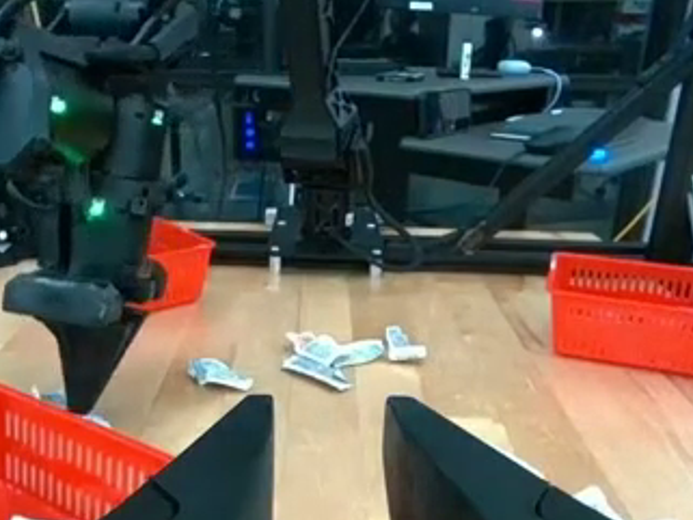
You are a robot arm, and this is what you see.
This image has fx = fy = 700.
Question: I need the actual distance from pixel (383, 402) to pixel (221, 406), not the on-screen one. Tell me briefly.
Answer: Straight-line distance, pixel (383, 402) to pixel (221, 406): 11.2 centimeters.

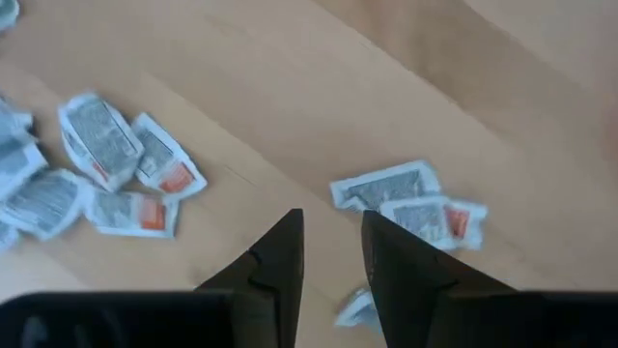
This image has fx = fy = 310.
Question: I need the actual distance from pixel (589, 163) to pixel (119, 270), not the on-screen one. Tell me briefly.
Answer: Straight-line distance, pixel (589, 163) to pixel (119, 270): 28.8 centimeters.

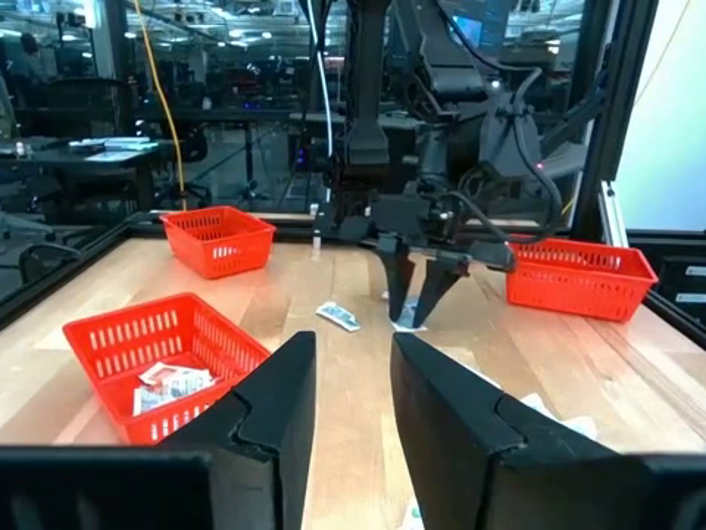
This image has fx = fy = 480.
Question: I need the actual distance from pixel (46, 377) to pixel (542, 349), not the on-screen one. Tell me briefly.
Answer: Straight-line distance, pixel (46, 377) to pixel (542, 349): 45.9 centimeters.

